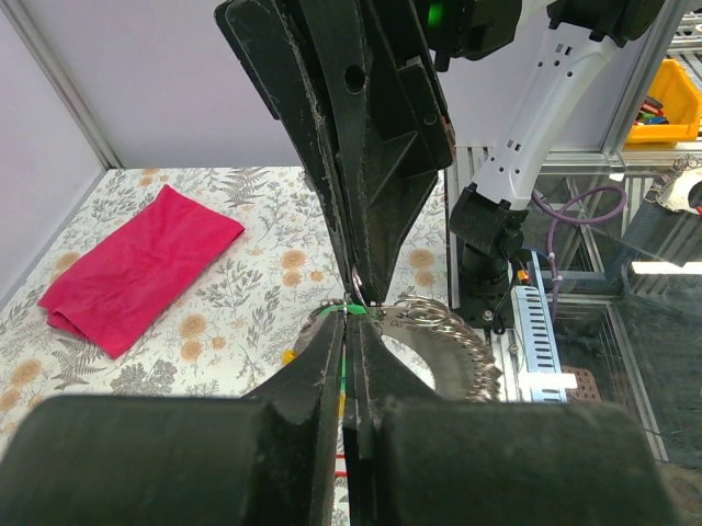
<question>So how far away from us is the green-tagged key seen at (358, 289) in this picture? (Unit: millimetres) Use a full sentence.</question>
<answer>The distance between the lens and the green-tagged key seen at (358, 289) is 152 millimetres.</answer>
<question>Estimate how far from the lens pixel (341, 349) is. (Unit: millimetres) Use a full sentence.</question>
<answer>The camera is separated from pixel (341, 349) by 107 millimetres.</answer>
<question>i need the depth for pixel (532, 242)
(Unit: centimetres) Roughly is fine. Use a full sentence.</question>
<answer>The estimated depth of pixel (532, 242) from the camera is 67 centimetres.</answer>
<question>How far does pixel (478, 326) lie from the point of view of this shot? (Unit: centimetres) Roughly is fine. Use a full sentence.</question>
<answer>In this image, the depth of pixel (478, 326) is roughly 57 centimetres.</answer>
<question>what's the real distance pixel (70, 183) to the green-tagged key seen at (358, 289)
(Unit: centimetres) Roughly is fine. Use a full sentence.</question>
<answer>The estimated distance from the green-tagged key seen at (358, 289) to pixel (70, 183) is 92 centimetres.</answer>
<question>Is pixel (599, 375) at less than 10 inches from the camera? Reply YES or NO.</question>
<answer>NO</answer>
